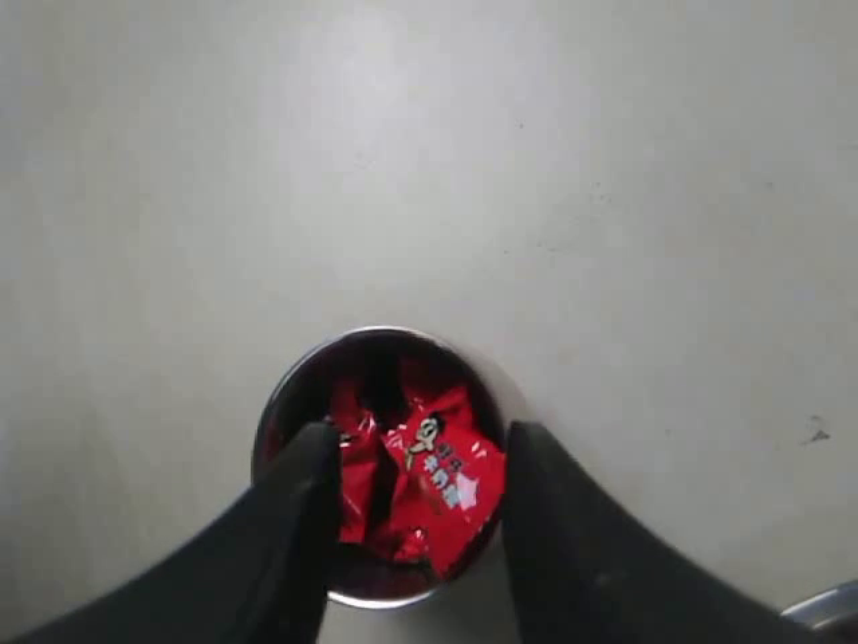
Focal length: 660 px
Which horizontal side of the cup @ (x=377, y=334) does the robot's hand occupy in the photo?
right
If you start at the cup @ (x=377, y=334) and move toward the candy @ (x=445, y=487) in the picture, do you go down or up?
down
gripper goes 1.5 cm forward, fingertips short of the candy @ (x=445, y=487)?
yes
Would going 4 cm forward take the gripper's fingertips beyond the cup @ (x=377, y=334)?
no
